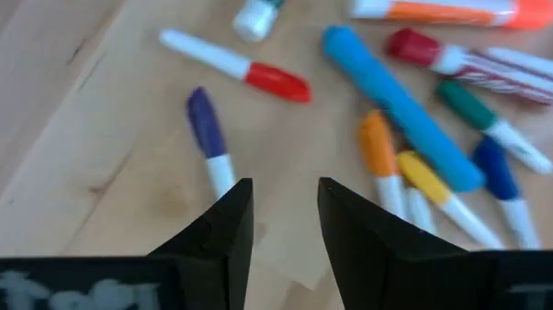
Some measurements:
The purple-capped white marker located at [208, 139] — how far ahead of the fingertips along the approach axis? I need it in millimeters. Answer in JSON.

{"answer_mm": 53}

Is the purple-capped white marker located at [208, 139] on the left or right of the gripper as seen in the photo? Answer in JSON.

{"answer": "left"}

